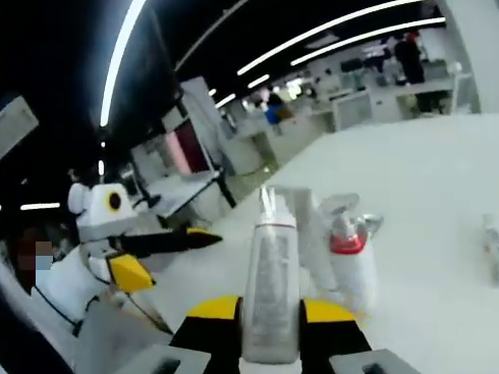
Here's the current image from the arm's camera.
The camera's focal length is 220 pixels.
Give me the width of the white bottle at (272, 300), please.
Measured across, the white bottle at (272, 300) comes to 2.6 centimetres.
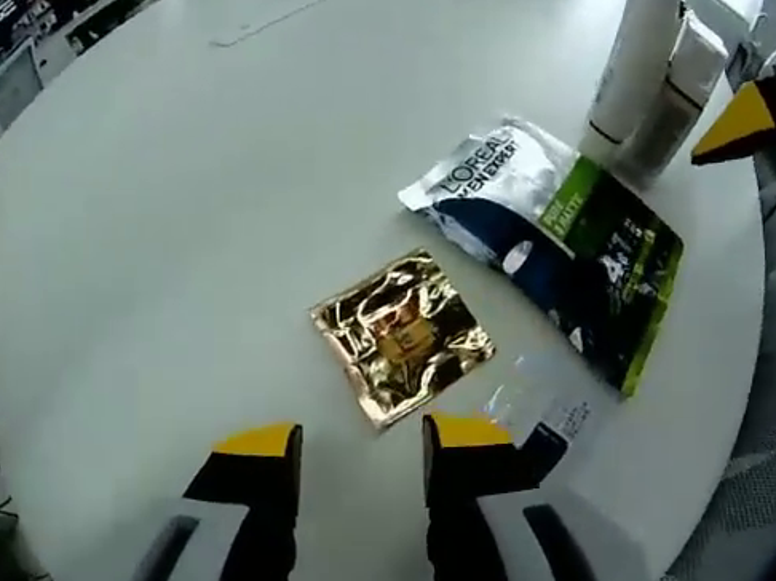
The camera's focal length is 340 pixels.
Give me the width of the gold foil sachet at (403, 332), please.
Measured across, the gold foil sachet at (403, 332) comes to 6.3 centimetres.
